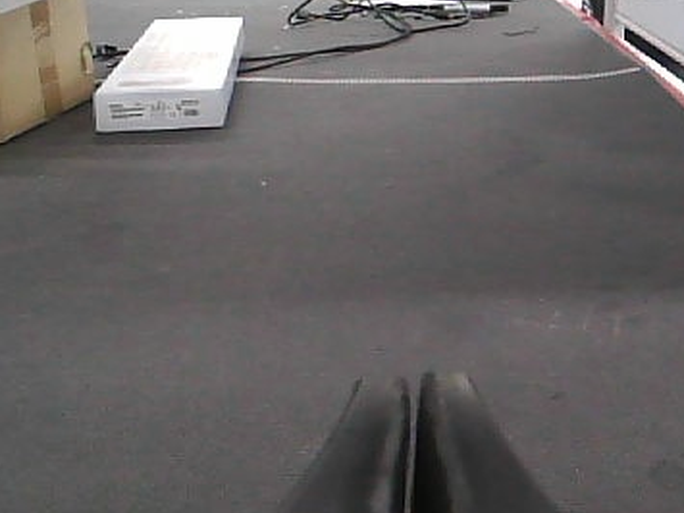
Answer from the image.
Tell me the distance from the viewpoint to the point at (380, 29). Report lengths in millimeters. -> 1772 mm
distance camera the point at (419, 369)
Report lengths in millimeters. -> 536 mm
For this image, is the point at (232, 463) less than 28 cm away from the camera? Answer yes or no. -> no
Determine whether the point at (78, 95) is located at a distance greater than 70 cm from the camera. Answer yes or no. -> yes
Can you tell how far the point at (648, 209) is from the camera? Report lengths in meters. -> 0.772 m
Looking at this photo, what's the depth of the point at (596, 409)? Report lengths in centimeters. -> 48.6 cm
